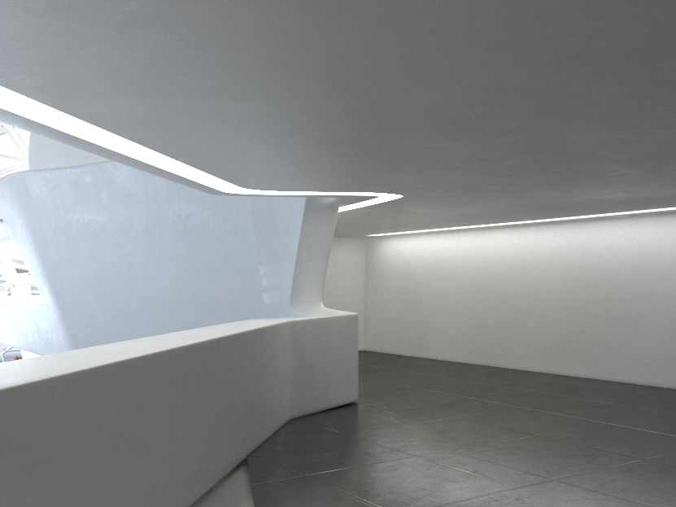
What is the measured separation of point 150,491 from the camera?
21.1 ft

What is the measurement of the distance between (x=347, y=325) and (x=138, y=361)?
300 inches

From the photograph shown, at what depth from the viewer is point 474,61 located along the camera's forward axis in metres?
5.16

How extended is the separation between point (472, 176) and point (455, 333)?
432 inches

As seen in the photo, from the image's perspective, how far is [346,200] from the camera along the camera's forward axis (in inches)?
538

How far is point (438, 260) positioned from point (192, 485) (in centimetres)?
1516

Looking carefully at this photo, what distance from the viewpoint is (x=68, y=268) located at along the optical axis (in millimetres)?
21257

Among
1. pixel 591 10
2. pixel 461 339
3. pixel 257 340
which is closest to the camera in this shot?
pixel 591 10

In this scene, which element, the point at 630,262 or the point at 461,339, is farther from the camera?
the point at 461,339

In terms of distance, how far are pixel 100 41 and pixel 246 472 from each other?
20.2 feet

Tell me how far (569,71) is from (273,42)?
2.33 meters

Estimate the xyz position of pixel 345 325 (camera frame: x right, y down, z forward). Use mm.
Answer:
(138, 1362, 13525)

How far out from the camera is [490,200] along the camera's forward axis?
45.1 feet

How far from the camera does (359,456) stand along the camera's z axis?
9487 mm

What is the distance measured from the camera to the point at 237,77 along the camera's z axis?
534 cm

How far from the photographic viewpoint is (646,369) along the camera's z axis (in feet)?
53.2

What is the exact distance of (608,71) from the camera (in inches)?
218

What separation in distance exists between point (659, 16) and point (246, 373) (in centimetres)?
673

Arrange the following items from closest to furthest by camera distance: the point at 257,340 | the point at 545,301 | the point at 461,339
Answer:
the point at 257,340 → the point at 545,301 → the point at 461,339

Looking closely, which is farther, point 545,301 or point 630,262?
point 545,301

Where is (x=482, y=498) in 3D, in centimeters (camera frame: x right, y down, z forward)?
(155, 262, 766)

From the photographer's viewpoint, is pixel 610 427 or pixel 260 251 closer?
pixel 610 427

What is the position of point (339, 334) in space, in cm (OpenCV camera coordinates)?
(3, 150, 1337)
